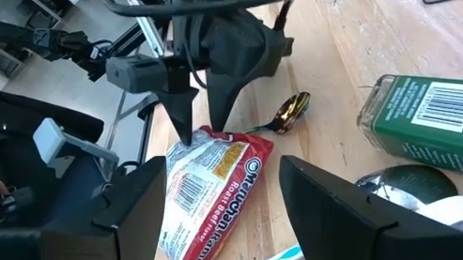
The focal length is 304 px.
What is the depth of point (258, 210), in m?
0.26
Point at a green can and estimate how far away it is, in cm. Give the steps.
Position in the image: (428, 113)
Edges: (423, 163), (429, 77)
Size in the image = sqrt((429 - 423)^2 + (163 - 77)^2) = 86 px
True size ≈ 5.2 cm
Depth = focal length * true size / size in the image = 304 * 5.2 / 86 = 18.4 cm
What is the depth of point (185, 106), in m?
0.28
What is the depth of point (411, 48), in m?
0.24
